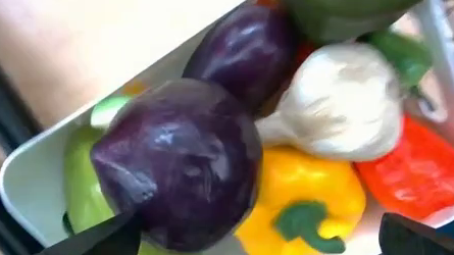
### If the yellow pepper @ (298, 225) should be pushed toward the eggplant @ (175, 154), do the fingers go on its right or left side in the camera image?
right

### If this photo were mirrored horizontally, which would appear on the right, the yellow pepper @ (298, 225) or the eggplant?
the eggplant

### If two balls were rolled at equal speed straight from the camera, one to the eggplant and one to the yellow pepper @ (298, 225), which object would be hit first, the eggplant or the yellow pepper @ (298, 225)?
the eggplant

